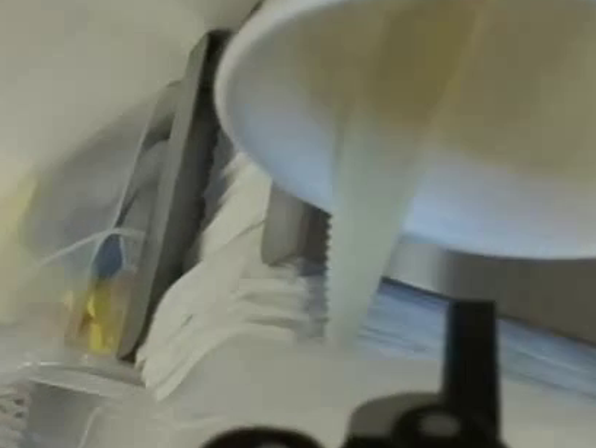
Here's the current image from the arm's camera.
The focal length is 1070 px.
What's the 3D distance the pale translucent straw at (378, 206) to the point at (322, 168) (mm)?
13 millimeters.
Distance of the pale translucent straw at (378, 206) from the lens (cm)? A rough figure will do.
19 centimeters.
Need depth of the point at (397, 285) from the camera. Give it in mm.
233 millimeters.
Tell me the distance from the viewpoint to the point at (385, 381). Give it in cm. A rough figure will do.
26 centimeters.
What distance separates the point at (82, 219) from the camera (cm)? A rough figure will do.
43 centimeters.
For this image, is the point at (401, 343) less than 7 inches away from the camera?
No.
